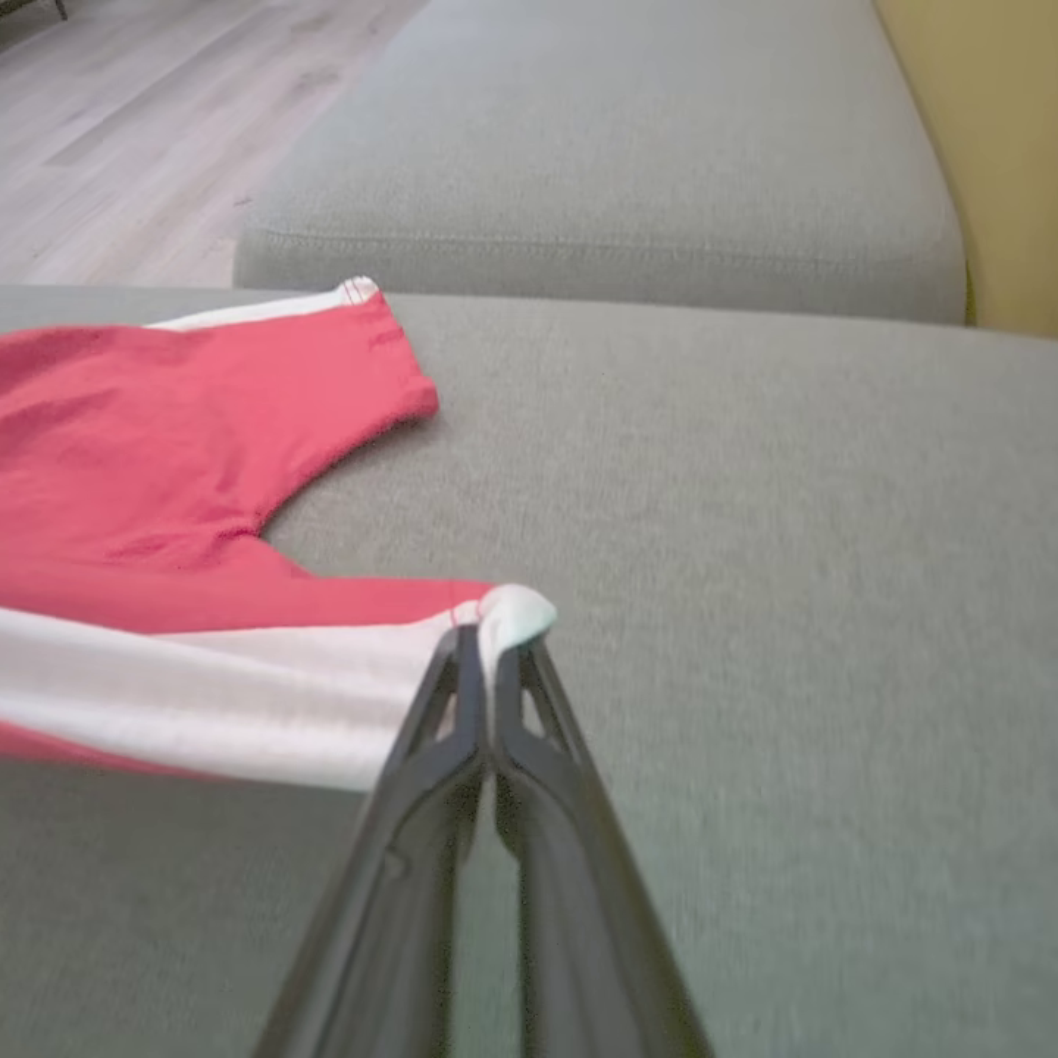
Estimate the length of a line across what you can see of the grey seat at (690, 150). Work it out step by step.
Physical span ≈ 50.3 cm
Endpoints: (310, 131), (936, 163)
Span in the image = √((936 - 310)² + (163 - 131)²) = 627 px
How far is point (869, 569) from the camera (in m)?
0.26
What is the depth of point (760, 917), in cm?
18.8
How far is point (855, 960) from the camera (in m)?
0.18
